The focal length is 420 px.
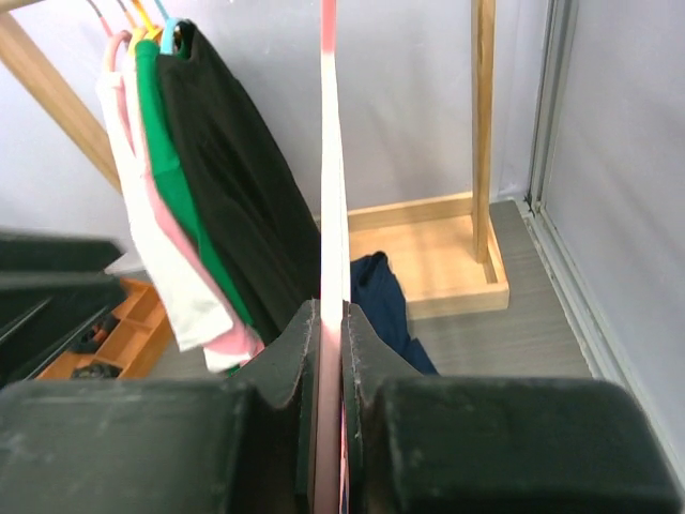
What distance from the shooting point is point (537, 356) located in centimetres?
61.5

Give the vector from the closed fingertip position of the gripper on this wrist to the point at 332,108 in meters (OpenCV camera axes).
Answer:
(0.000, -0.082, 0.026)

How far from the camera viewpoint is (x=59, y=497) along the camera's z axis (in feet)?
0.094

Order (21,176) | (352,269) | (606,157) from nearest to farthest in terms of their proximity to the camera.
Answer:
(606,157)
(352,269)
(21,176)

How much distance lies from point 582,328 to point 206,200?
577 millimetres

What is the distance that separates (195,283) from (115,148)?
0.137 m

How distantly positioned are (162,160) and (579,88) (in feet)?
1.942

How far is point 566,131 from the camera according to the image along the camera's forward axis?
26.69 inches

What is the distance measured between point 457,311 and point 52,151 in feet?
2.550

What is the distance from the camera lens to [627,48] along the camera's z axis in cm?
48.2

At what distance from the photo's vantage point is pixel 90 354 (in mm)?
770

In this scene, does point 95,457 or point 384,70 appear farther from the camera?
point 384,70

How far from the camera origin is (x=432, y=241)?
80.2 centimetres

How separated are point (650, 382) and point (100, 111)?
0.933 metres

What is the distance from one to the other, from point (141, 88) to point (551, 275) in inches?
25.74

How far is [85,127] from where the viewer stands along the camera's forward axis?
1.801 ft

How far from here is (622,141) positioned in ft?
1.718

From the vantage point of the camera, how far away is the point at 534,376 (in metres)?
0.598

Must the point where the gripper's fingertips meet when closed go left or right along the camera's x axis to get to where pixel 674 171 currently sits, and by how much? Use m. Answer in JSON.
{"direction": "right", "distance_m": 0.359}

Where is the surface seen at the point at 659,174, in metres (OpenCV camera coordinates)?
(0.360, -0.098, 0.463)

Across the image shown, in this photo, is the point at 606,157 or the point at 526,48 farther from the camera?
the point at 526,48

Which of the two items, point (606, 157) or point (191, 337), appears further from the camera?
point (606, 157)

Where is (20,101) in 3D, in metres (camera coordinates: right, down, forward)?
(-0.527, -0.268, 0.693)

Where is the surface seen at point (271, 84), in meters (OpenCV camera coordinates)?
(-0.106, -0.288, 0.679)

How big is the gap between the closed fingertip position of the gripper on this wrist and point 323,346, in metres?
0.036

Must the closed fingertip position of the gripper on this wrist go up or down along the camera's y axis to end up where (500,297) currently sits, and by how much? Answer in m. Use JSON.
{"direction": "down", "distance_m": 0.038}

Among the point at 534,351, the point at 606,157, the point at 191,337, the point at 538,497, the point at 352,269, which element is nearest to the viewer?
the point at 538,497
